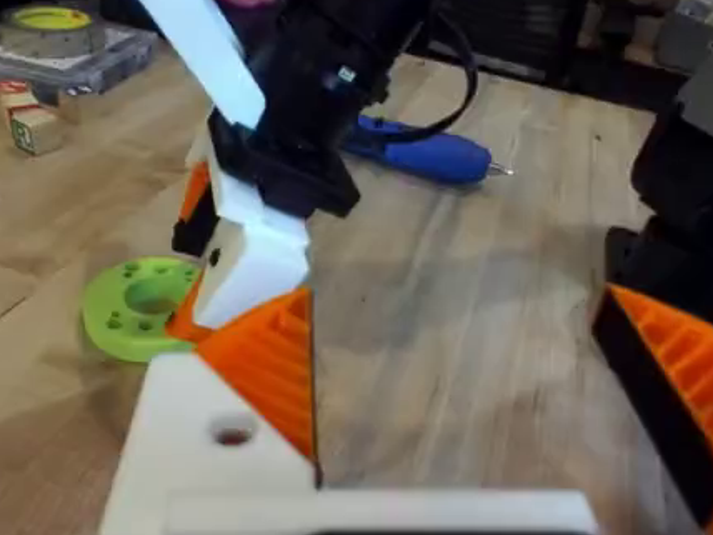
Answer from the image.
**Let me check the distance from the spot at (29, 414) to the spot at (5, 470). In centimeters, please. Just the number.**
3.6

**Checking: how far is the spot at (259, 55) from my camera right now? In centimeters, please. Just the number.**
27.1

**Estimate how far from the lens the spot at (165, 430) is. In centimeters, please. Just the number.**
12.6

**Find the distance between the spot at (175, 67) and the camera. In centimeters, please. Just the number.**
76.4

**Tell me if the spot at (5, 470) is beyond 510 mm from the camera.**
No.

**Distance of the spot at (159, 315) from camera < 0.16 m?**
No.

